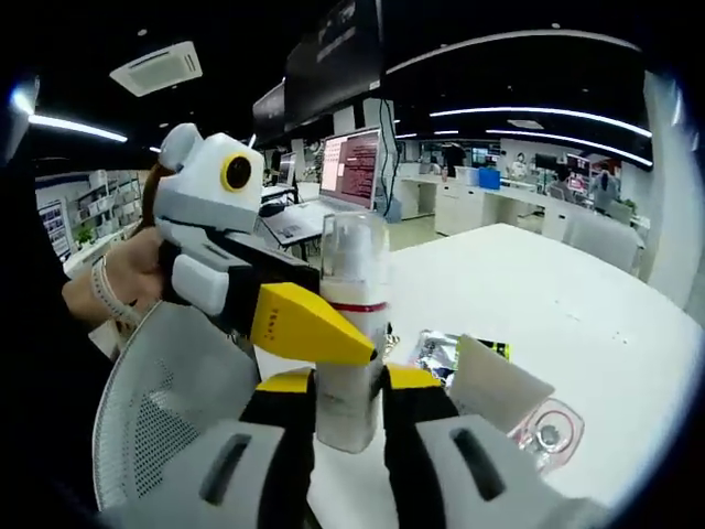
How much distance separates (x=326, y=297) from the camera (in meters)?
0.097

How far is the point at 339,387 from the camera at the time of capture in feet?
0.313

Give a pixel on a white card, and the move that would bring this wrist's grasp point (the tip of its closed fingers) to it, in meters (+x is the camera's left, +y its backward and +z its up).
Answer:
(497,384), offset (-0.063, 0.039, -0.006)

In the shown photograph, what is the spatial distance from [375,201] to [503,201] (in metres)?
2.736

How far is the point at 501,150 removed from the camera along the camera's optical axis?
4.246 metres

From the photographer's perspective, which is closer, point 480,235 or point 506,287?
point 506,287

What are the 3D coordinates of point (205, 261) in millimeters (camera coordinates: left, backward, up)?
(65, -89, 1)

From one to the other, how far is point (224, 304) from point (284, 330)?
3.2cm

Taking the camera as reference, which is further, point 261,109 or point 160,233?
point 261,109

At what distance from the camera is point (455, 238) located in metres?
0.789

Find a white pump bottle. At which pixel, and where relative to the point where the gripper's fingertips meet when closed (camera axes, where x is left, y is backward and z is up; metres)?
(348,406), offset (0.012, 0.036, -0.009)

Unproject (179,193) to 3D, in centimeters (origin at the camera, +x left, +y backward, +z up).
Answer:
(10.2, -10.6, 4.2)

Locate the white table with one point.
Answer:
(595,319)

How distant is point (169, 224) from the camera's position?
0.108 meters

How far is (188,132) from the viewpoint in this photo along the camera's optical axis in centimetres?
11.0

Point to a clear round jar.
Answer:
(545,432)

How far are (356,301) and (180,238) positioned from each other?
9.6cm

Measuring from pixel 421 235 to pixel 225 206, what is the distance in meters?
3.010

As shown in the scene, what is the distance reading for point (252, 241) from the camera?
158 millimetres

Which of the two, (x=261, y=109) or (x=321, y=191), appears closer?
(x=321, y=191)

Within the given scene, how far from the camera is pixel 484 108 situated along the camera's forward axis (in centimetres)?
348.0
